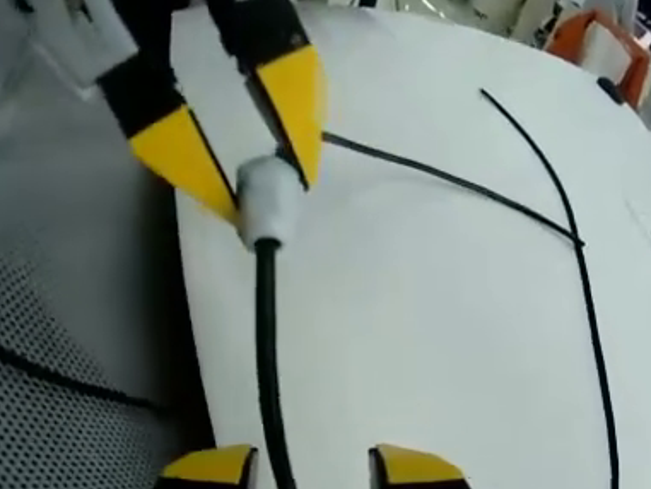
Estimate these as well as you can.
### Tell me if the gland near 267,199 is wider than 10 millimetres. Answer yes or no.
yes

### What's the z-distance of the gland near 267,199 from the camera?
The camera sees the gland near 267,199 at a depth of 10.8 centimetres.

